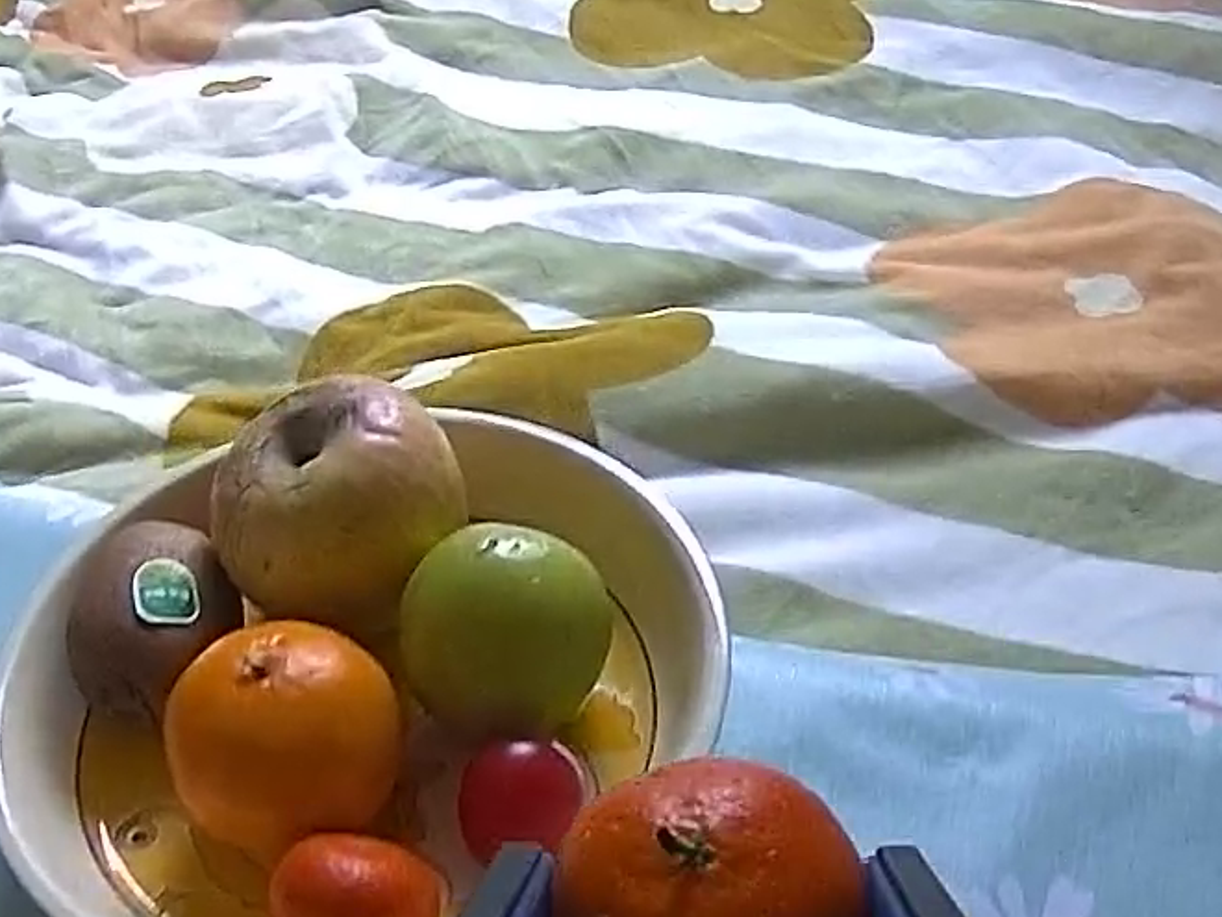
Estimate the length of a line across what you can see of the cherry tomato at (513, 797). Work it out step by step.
Real size ~ 3.2 cm
Endpoints: (456, 812), (585, 779)
Size in pixels = sqrt((585 - 456)**2 + (812 - 779)**2) = 133 px
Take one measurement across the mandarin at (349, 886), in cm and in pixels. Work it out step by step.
Real size ~ 4.1 cm
Endpoints: (266, 890), (448, 882)
Size in pixels = sqrt((448 - 266)**2 + (890 - 882)**2) = 182 px
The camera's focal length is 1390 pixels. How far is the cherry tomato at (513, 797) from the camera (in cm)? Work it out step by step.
Depth = focal length * real size / size in pixels = 1390 * 3.2 / 133 = 33.4 cm
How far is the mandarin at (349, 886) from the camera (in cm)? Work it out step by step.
Depth = focal length * real size / size in pixels = 1390 * 4.1 / 182 = 31.3 cm
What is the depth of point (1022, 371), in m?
0.74
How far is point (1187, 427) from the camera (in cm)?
72.3
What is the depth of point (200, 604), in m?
0.35
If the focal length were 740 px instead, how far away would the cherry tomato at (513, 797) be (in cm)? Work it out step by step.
Depth = focal length * real size / size in pixels = 740 * 3.2 / 133 = 17.8 cm
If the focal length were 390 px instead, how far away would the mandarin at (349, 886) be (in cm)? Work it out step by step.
Depth = focal length * real size / size in pixels = 390 * 4.1 / 182 = 8.8 cm
